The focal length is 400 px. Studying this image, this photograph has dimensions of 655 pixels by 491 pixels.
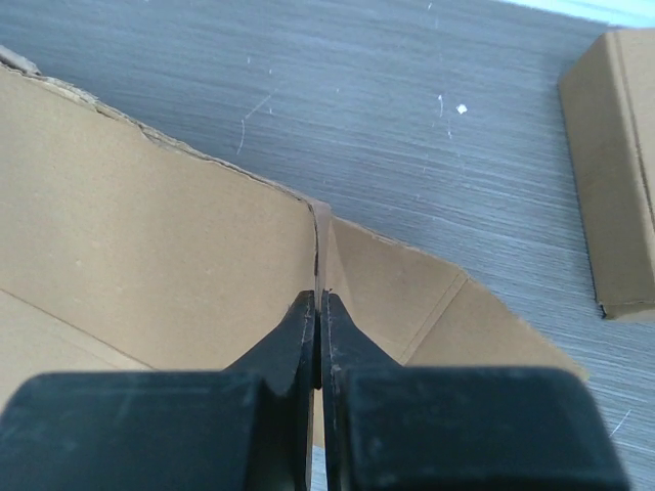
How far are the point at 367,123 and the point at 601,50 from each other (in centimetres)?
16.3

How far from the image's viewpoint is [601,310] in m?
0.293

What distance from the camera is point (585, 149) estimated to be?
291 millimetres

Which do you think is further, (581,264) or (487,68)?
(487,68)

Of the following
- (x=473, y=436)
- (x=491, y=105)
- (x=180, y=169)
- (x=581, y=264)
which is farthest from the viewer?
(x=491, y=105)

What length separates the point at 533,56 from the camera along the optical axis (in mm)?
328

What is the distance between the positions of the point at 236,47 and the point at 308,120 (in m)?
0.090

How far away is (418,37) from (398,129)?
0.278 feet

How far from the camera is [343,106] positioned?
323 mm

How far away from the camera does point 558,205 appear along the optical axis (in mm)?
307

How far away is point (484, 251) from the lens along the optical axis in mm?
302

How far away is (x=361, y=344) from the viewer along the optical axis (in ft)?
0.304

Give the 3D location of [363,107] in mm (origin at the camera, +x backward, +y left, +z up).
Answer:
(-323, -34, 115)

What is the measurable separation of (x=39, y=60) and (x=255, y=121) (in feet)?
0.634

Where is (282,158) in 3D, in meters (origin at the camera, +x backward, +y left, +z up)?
(-0.317, 0.031, 0.073)

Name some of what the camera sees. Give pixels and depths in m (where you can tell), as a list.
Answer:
- carton [619,175]: 0.259 m
- box [154,235]

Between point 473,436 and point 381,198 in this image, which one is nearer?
point 473,436

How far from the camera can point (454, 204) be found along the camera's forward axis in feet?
1.012
